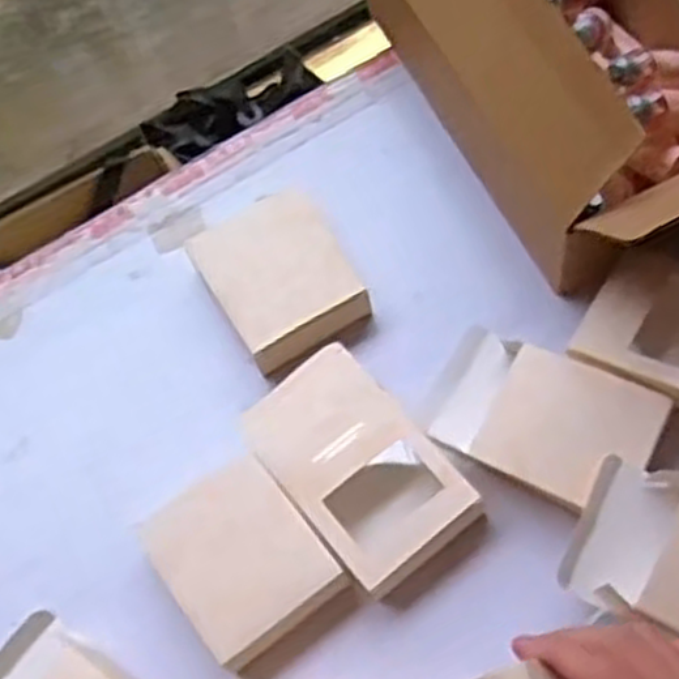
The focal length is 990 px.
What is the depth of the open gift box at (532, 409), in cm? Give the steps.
Opposite edges: (441, 374), (649, 464)
True span ≈ 14.9 cm
Apparent span = √((649 - 441)² + (464 - 374)²) = 227 px
Depth = focal length · true span / apparent span = 990 · 14.9 / 227 = 65.0 cm
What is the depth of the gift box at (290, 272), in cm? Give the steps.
Opposite edges: (242, 211), (321, 347)
True span ≈ 11.3 cm
Apparent span = √((321 - 242)² + (347 - 211)²) = 157 px
Depth = focal length · true span / apparent span = 990 · 11.3 / 157 = 71.3 cm
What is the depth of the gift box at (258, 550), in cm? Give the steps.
Opposite edges: (185, 489), (291, 630)
True span ≈ 11.2 cm
Apparent span = √((291 - 185)² + (630 - 489)²) = 176 px
Depth = focal length · true span / apparent span = 990 · 11.2 / 176 = 63.0 cm
